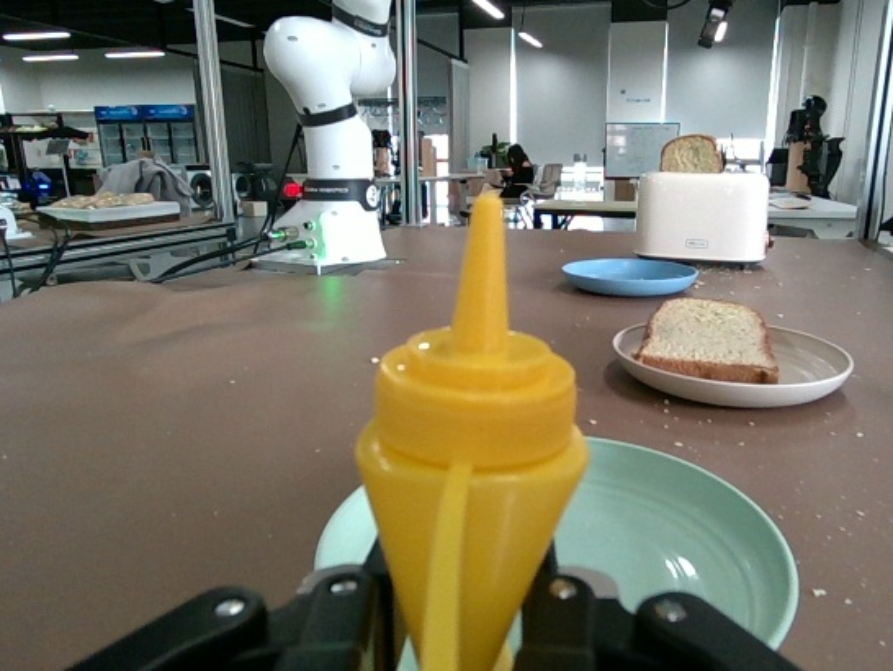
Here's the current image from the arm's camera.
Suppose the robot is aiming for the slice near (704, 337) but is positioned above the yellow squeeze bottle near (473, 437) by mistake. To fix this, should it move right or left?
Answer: right
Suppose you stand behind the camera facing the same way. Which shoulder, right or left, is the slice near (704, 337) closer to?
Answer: right
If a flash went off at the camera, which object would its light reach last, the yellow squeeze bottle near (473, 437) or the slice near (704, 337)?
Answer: the slice
